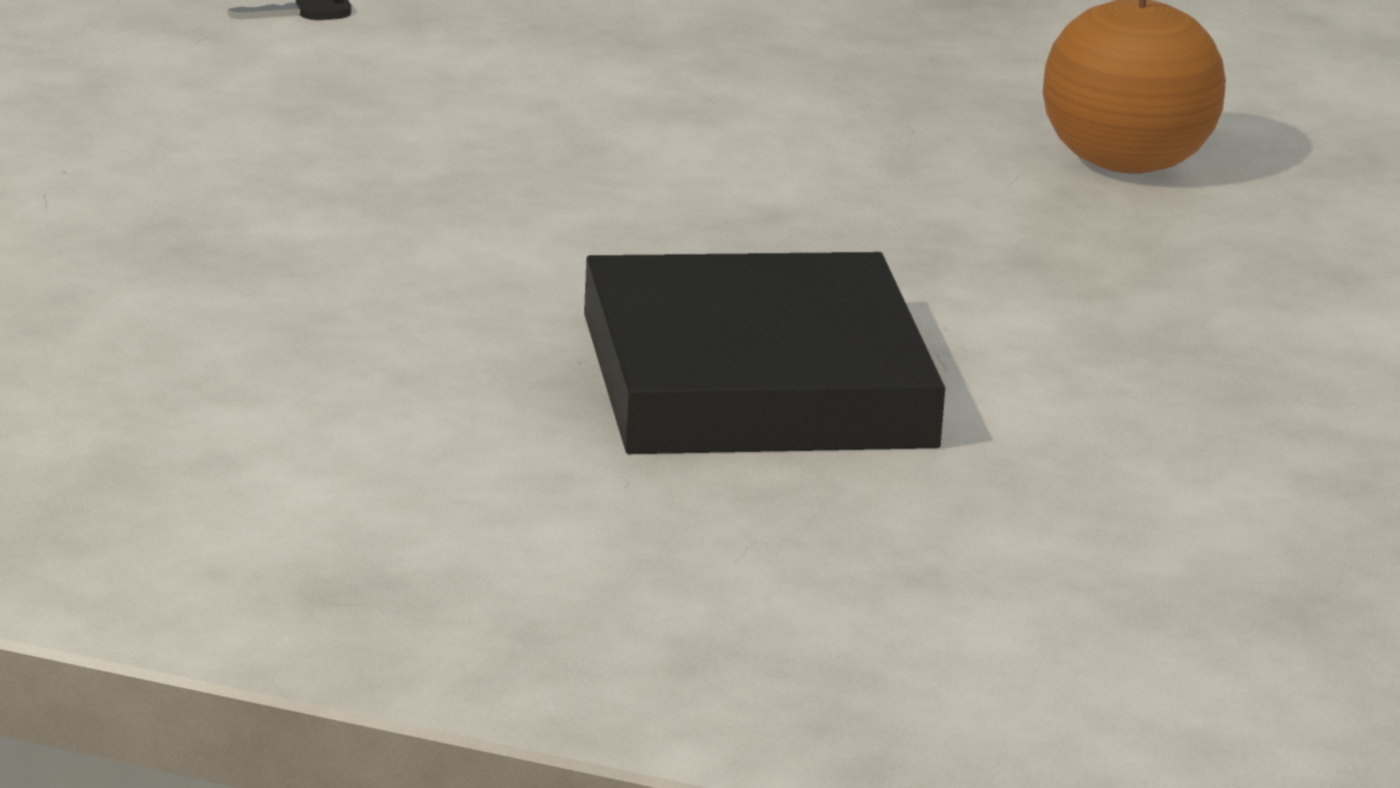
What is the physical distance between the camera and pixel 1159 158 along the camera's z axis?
57.01 inches

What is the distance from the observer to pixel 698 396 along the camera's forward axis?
1.241 m

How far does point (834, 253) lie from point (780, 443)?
0.106 meters

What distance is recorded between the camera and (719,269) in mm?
1321

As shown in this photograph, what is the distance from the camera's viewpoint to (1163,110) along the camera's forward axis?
1.435 m

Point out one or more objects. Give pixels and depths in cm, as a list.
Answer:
- key (297, 8): 156.9 cm

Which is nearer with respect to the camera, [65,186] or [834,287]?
[834,287]

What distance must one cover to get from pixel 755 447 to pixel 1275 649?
17.8 centimetres

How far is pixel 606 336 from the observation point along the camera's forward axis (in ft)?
4.208

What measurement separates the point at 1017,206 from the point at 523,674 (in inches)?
14.81

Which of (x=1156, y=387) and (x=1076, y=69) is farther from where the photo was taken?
(x=1076, y=69)

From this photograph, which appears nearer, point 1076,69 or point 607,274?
point 607,274

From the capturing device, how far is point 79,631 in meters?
1.131

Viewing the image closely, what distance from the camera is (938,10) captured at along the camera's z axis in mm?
1611

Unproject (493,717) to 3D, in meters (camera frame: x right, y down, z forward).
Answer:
(-0.054, 0.084, 1.100)

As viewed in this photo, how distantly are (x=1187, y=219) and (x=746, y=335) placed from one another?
0.727 feet

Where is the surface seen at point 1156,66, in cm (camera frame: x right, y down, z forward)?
(15.4, -11.1, 143.4)

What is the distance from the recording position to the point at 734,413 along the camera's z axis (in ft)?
4.084
